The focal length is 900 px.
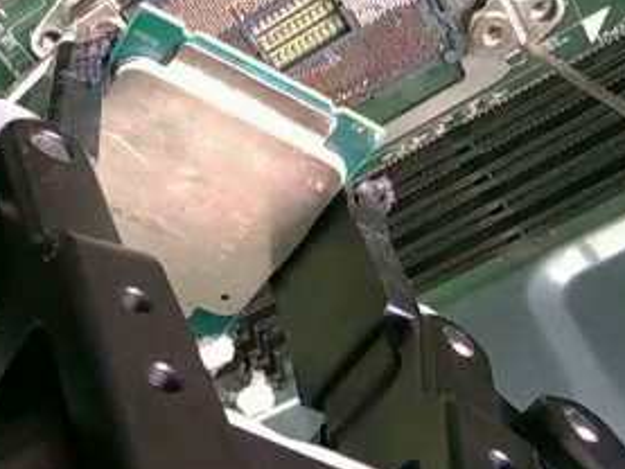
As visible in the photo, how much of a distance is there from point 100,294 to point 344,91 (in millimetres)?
132

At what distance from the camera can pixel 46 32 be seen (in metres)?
0.19

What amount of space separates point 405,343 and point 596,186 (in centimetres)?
12.3

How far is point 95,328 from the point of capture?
0.08 metres

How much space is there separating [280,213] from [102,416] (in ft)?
0.26

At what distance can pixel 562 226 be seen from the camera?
242 millimetres

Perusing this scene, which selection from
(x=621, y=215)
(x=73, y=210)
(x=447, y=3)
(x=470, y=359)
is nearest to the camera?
(x=73, y=210)

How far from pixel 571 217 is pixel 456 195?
3.2cm

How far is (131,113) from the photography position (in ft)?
0.46

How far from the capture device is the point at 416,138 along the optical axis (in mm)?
222

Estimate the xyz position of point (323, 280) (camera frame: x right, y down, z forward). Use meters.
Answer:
(0.001, 0.007, 0.149)

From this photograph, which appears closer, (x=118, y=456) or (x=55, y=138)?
(x=118, y=456)

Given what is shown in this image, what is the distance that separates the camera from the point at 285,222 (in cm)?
15.1

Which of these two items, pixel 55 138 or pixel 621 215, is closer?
pixel 55 138

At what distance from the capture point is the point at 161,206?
0.477 ft

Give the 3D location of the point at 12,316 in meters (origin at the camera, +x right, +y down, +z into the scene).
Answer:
(-0.033, 0.009, 0.096)

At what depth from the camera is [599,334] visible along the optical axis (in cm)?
22.8

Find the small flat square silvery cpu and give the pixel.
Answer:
[219, 177]
